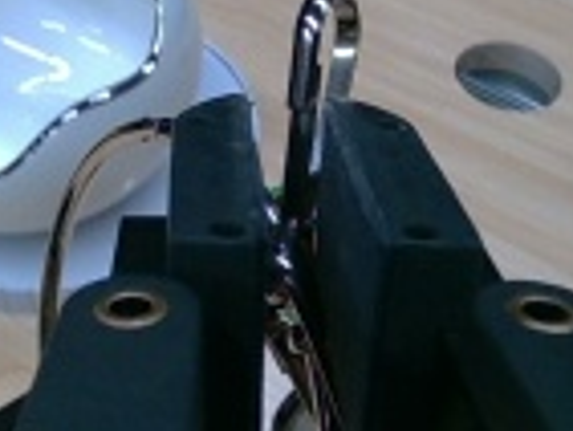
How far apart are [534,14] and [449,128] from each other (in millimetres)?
102

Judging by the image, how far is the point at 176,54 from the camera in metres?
0.290

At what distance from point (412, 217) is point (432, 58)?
0.361m

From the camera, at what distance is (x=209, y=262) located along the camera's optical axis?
3.12 inches

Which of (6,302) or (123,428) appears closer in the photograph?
(123,428)

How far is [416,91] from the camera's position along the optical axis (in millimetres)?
414

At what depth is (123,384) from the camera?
64 millimetres

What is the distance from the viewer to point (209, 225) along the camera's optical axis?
0.267ft

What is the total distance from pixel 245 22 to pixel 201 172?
0.362 m

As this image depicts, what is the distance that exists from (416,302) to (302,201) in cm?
2.9

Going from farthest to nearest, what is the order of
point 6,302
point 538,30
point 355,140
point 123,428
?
point 538,30, point 6,302, point 355,140, point 123,428

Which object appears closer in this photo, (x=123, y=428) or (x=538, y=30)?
(x=123, y=428)

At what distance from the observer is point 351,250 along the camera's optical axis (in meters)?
0.087

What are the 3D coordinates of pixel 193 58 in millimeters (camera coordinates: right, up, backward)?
(-33, 55, -304)

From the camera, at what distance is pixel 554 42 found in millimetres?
441

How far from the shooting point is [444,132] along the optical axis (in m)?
0.397

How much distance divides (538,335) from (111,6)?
305mm

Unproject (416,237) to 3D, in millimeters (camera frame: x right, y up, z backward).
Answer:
(11, -2, -80)

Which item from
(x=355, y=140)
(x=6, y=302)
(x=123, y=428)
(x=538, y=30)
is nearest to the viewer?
(x=123, y=428)

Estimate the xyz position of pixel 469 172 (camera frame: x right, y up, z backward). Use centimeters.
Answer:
(7.7, 1.9, -38.2)

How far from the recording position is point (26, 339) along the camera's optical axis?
0.316 meters
